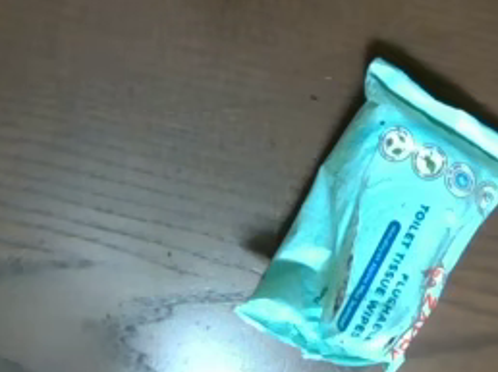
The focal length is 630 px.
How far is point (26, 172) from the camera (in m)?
0.269
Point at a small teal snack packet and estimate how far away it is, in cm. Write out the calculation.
Location: (421, 166)
Edges: (304, 353), (458, 110)
Span in the image = √((458 - 304)² + (353 - 110)²) = 288 px
Actual span ≈ 11.9 cm
Depth = focal length × actual span / span in the image = 630 × 11.9 / 288 = 26.0 cm
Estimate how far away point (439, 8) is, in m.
0.263
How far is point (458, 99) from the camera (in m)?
0.273
